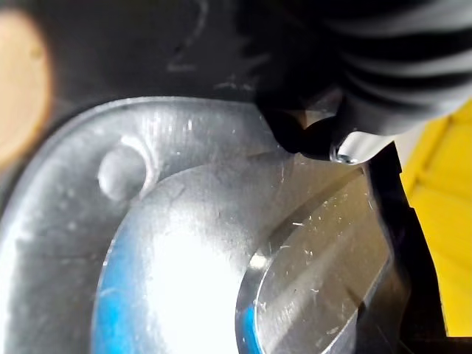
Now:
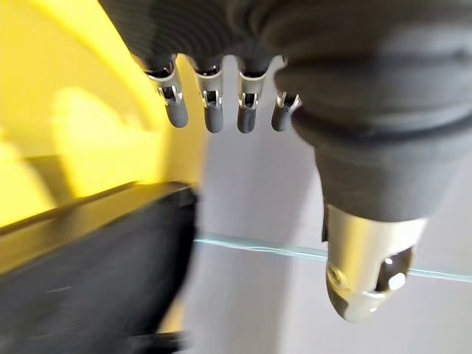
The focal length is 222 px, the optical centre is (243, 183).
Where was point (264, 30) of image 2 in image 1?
on the gripper
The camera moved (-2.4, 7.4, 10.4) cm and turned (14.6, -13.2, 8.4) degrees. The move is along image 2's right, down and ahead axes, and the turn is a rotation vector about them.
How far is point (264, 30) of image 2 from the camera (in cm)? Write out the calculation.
Match in image 1: it moves with the camera, so can't triangulate
Estimated depth ~ 5.2 cm
